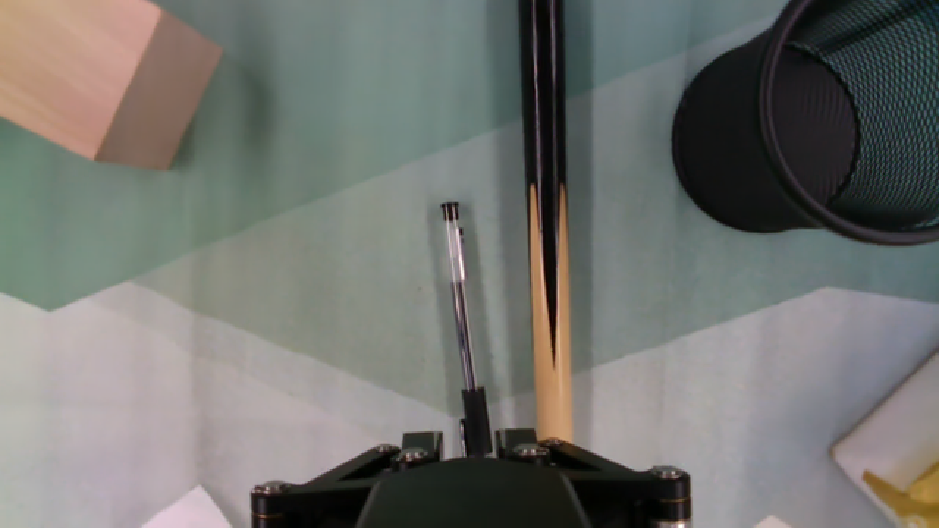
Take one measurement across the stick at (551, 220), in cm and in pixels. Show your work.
True size ~ 1.6 cm
Edge pixels: (528, 221), (566, 220)
Size in the image = sqrt((566 - 528)**2 + (221 - 220)**2) = 38 px
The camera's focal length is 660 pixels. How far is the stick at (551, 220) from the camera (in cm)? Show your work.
Distance = focal length * true size / size in the image = 660 * 1.6 / 38 = 27.8 cm
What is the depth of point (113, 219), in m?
0.29
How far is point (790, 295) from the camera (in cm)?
30.1
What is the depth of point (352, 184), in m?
0.29
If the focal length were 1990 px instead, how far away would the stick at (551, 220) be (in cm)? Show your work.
Distance = focal length * true size / size in the image = 1990 * 1.6 / 38 = 83.8 cm
